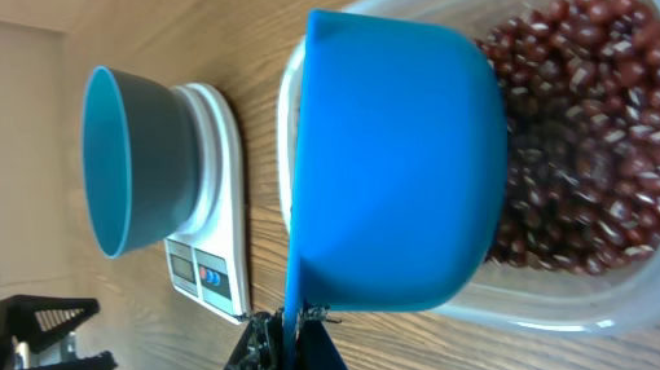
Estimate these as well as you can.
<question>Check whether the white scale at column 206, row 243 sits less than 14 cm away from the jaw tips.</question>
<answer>No</answer>
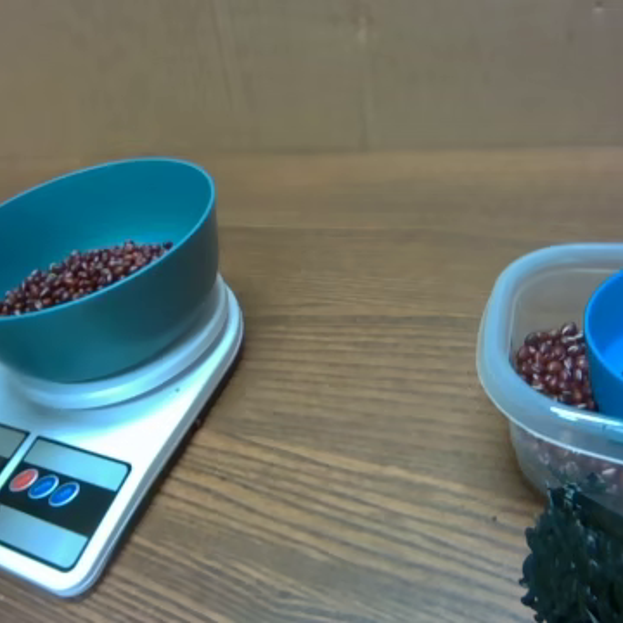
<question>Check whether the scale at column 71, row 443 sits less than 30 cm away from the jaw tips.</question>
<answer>Yes</answer>
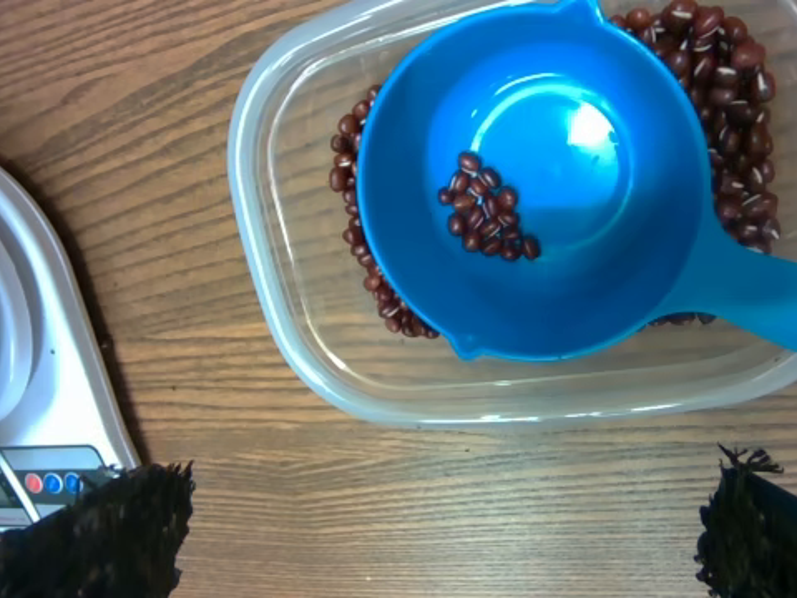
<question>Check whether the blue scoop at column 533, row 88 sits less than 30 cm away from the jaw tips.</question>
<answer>Yes</answer>
